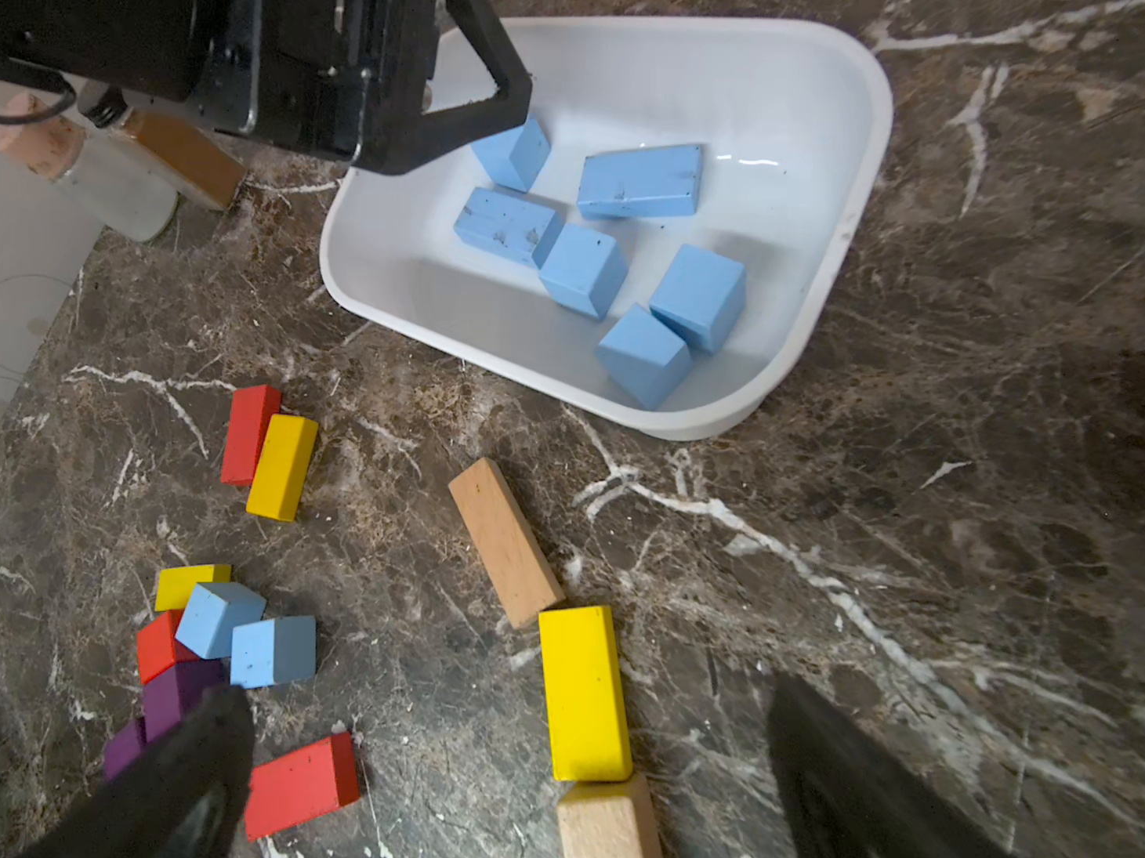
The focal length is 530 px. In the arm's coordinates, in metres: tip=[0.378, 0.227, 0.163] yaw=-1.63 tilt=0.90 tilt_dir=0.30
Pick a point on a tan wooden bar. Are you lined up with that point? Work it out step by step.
Tan wooden bar: pixel (504, 541)
Spot straight below the gripper: (652, 661)
Offset right in the image ≈ -0.062 m
Offset up in the image ≈ 0.048 m
Image right, in the arm's axes = (cos(yaw), sin(yaw)) = (cos(-1.63), sin(-1.63)) = (-0.059, -0.998)
Image up, in the arm's axes = (-sin(yaw), cos(yaw)) = (0.998, -0.059)
Move = offset right × image right + offset up × image up = -0.062 × (-0.059, -0.998) + 0.048 × (0.998, -0.059) = (0.052, 0.059) m
Goal = tip + move = (0.378, 0.227) + (0.052, 0.059) = (0.430, 0.286) m
Length of the move = √(0.052² + 0.059²) = 0.079 m
Lined up (within 0.02 m)? 0.079 ≥ 0.02, so no
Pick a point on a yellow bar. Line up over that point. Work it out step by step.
Yellow bar: pixel (582, 693)
Spot straight below the gripper: (652, 661)
Offset right in the image ≈ -0.027 m
Offset up in the image ≈ -0.011 m
Image right, in the arm's axes = (cos(yaw), sin(yaw)) = (cos(-1.63), sin(-1.63)) = (-0.059, -0.998)
Image up, in the arm's axes = (-sin(yaw), cos(yaw)) = (0.998, -0.059)
Move = offset right × image right + offset up × image up = -0.027 × (-0.059, -0.998) + (-0.011) × (0.998, -0.059) = (-0.009, 0.028) m
Goal = tip + move = (0.378, 0.227) + (-0.009, 0.028) = (0.369, 0.255) m
Length of the move = √((-0.009)² + 0.028²) = 0.029 m
Lined up before the move (within 0.02 m)? 0.029 ≥ 0.02, so no
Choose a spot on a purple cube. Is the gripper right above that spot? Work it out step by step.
Purple cube: pixel (179, 693)
Spot straight below the gripper: (652, 661)
Offset right in the image ≈ -0.253 m
Offset up in the image ≈ -0.020 m
Image right, in the arm's axes = (cos(yaw), sin(yaw)) = (cos(-1.63), sin(-1.63)) = (-0.059, -0.998)
Image up, in the arm's axes = (-sin(yaw), cos(yaw)) = (0.998, -0.059)
Move = offset right × image right + offset up × image up = -0.253 × (-0.059, -0.998) + (-0.020) × (0.998, -0.059) = (-0.005, 0.254) m
Goal = tip + move = (0.378, 0.227) + (-0.005, 0.254) = (0.373, 0.481) m
Length of the move = √((-0.005)² + 0.254²) = 0.254 m
Lined up (within 0.02 m)? 0.254 ≥ 0.02, so no
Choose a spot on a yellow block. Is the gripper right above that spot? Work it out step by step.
Yellow block: pixel (182, 583)
Spot straight below the gripper: (652, 661)
Offset right in the image ≈ -0.286 m
Offset up in the image ≈ 0.035 m
Image right, in the arm's axes = (cos(yaw), sin(yaw)) = (cos(-1.63), sin(-1.63)) = (-0.059, -0.998)
Image up, in the arm's axes = (-sin(yaw), cos(yaw)) = (0.998, -0.059)
Move = offset right × image right + offset up × image up = -0.286 × (-0.059, -0.998) + 0.035 × (0.998, -0.059) = (0.052, 0.283) m
Goal = tip + move = (0.378, 0.227) + (0.052, 0.283) = (0.430, 0.510) m
Length of the move = √(0.052² + 0.283²) = 0.288 m
Lined up (within 0.02 m)? 0.288 ≥ 0.02, so no
